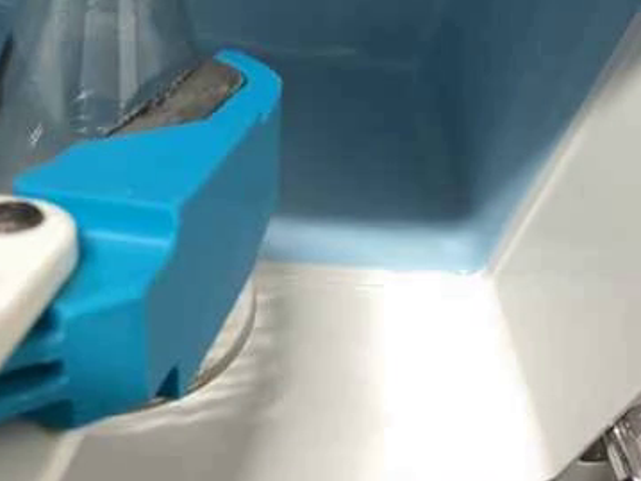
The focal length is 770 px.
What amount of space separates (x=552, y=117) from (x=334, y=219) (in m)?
0.089

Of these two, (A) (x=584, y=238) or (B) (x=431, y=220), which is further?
(B) (x=431, y=220)

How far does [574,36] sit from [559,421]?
124mm

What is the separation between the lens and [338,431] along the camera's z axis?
9.66 inches

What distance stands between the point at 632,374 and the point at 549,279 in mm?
51

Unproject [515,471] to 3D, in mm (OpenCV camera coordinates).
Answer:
(62, 73, 248)

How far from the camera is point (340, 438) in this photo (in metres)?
0.244

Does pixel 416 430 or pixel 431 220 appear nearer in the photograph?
pixel 416 430

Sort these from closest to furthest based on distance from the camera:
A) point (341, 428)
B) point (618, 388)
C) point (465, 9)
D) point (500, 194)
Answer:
point (618, 388), point (341, 428), point (500, 194), point (465, 9)

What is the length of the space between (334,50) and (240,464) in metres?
0.208

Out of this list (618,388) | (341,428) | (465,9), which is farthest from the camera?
(465,9)

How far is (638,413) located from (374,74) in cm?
21.0

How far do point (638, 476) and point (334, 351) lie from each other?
0.102m

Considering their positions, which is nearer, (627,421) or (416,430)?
(627,421)

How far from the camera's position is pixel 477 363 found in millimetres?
273

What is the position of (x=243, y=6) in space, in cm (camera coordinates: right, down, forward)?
(-3.4, -10.5, 34.9)

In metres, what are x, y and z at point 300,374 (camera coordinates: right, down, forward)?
(-0.006, 0.044, 0.257)

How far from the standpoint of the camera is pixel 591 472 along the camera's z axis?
9.40 inches

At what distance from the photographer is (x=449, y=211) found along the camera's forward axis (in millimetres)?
310

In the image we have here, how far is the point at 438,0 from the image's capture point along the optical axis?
1.150 ft

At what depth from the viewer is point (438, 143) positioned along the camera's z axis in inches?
13.41

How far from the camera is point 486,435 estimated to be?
25.4 centimetres

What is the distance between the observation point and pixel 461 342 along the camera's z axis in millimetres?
279
